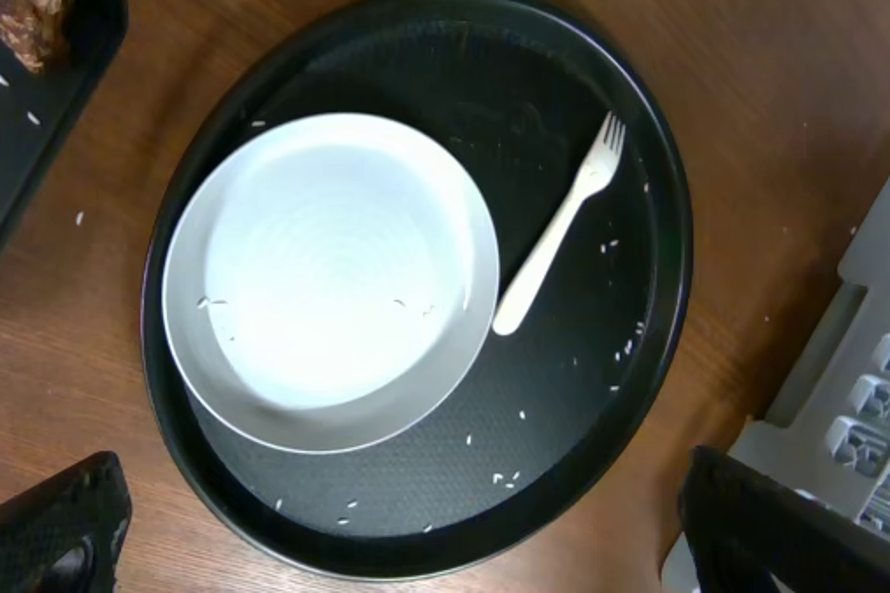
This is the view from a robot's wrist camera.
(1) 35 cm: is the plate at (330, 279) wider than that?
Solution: no
